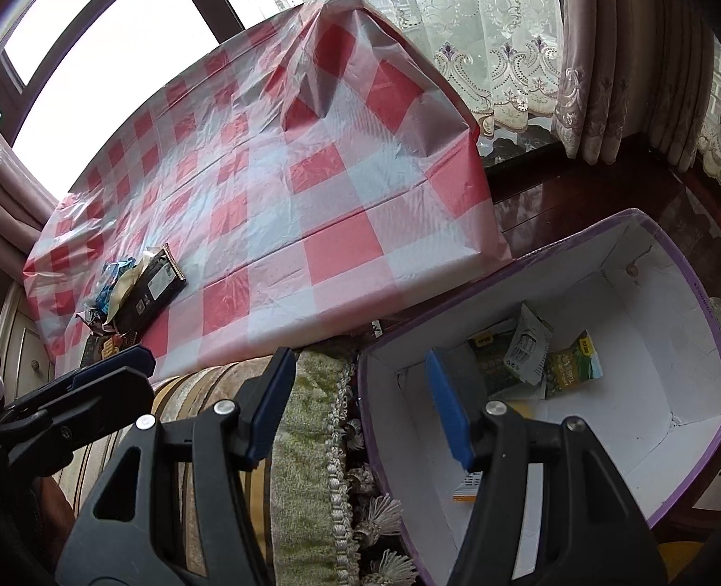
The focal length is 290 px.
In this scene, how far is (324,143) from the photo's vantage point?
0.283 meters

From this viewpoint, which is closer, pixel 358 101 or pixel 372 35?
pixel 372 35

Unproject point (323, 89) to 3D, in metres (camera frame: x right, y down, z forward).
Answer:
(-0.044, -0.236, 0.270)

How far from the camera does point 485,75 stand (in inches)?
26.02

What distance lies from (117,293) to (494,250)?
365 millimetres

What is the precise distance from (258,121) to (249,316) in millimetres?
332

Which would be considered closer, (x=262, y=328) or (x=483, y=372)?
(x=262, y=328)

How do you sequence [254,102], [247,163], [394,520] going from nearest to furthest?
1. [394,520]
2. [247,163]
3. [254,102]

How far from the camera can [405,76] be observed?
0.193 m

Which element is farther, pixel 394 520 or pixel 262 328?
pixel 262 328

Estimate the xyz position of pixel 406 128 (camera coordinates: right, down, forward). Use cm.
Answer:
(4.0, -14.2, 21.7)

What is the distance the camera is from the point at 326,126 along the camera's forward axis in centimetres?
28.9

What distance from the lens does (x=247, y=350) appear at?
19.6 cm

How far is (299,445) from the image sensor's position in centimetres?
13.2

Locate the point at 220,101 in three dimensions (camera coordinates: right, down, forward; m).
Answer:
(-0.267, -0.359, 0.405)

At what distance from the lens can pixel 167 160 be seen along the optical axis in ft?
1.413

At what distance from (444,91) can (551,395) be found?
37.9cm

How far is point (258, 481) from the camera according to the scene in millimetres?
110

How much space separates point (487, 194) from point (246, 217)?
0.227 meters

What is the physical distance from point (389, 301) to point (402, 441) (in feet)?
0.418

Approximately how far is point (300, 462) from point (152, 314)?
245 millimetres

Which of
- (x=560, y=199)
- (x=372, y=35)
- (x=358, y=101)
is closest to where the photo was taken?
(x=372, y=35)

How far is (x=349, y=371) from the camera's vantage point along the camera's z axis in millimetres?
194
